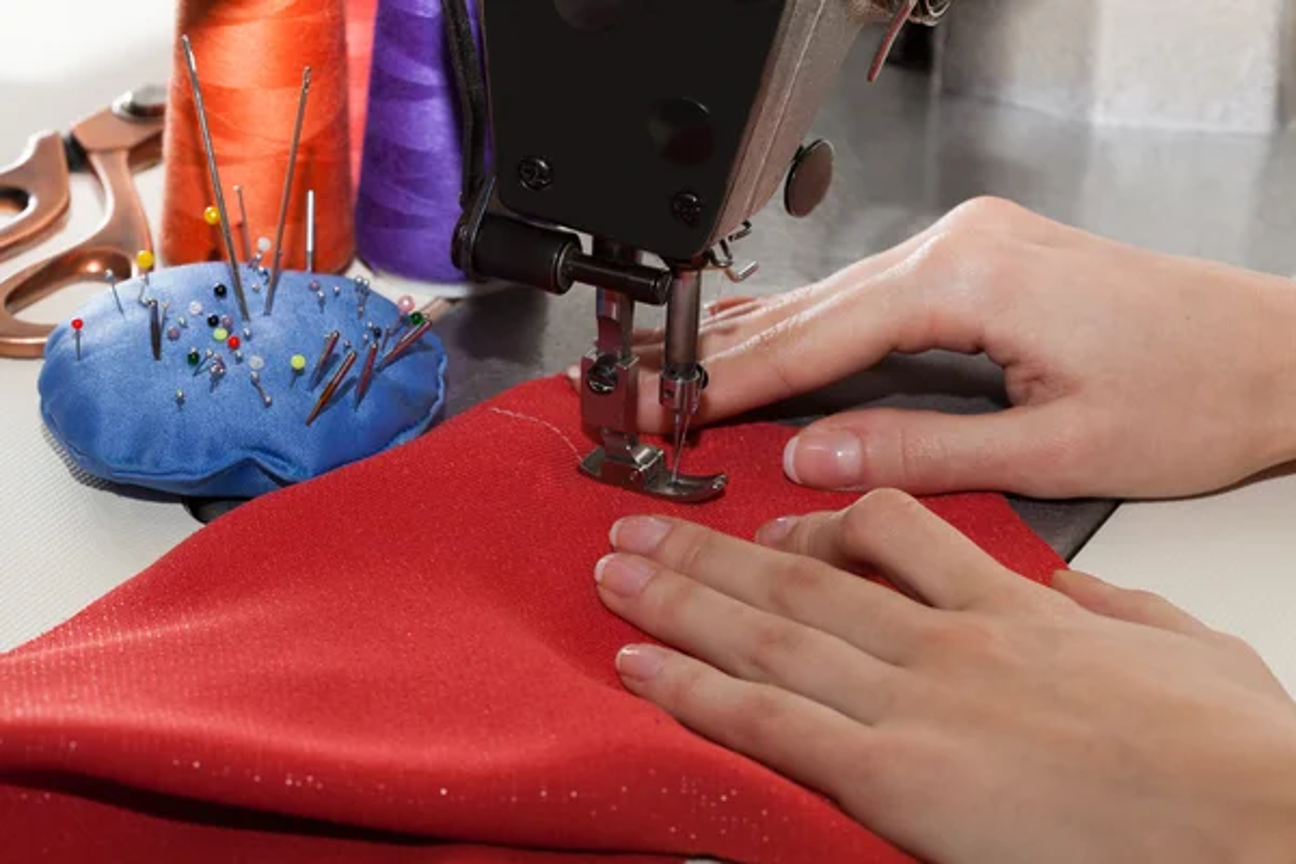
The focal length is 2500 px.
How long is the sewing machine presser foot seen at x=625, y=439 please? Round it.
End to end, the sewing machine presser foot seen at x=625, y=439 spans about 4 cm.
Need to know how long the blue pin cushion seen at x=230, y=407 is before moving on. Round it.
Based on the photo, the length of the blue pin cushion seen at x=230, y=407 is estimated at 9 cm.
